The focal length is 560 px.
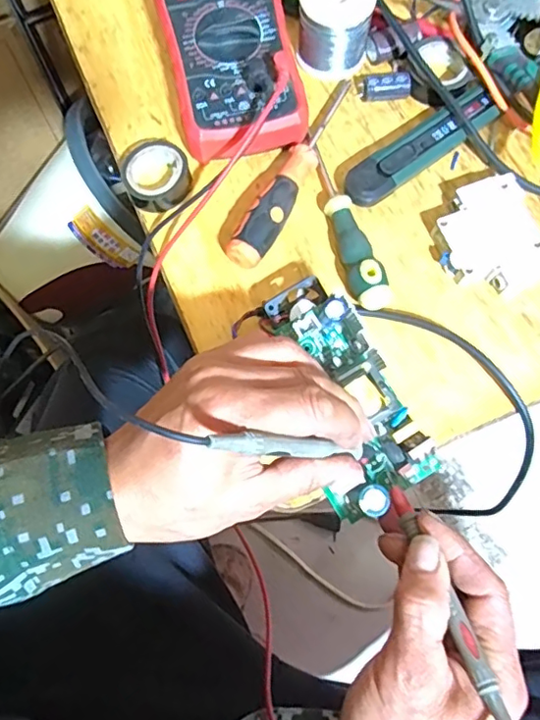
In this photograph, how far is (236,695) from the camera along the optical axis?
399 millimetres

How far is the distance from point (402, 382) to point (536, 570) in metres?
0.644

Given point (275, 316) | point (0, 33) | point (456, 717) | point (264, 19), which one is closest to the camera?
point (456, 717)

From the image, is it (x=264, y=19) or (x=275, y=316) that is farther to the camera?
(x=264, y=19)

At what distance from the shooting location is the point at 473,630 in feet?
0.897

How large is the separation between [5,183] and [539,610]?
1.006 metres

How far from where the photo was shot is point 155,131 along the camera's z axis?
42.3cm

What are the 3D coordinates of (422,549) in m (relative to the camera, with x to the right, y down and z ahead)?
(0.078, 0.097, 0.288)

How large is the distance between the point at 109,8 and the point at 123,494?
40.0 centimetres

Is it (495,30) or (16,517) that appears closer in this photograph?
(16,517)

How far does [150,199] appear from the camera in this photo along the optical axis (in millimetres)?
389

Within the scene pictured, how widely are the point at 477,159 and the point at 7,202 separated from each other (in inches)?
28.37

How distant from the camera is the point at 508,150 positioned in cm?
41.2

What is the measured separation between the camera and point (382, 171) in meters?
0.388

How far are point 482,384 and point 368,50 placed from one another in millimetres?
268

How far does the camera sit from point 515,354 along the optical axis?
367 mm

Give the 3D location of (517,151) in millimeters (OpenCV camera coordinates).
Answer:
(181, -152, 411)

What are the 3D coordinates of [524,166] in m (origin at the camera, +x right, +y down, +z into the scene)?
(0.184, -0.140, 0.407)

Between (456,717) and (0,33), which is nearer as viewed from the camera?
(456,717)

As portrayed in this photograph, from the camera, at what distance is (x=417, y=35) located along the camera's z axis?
42.1 centimetres

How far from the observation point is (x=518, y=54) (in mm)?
392

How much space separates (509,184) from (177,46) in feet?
0.817

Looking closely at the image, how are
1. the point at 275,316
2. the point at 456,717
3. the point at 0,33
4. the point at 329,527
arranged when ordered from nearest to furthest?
the point at 456,717
the point at 275,316
the point at 0,33
the point at 329,527
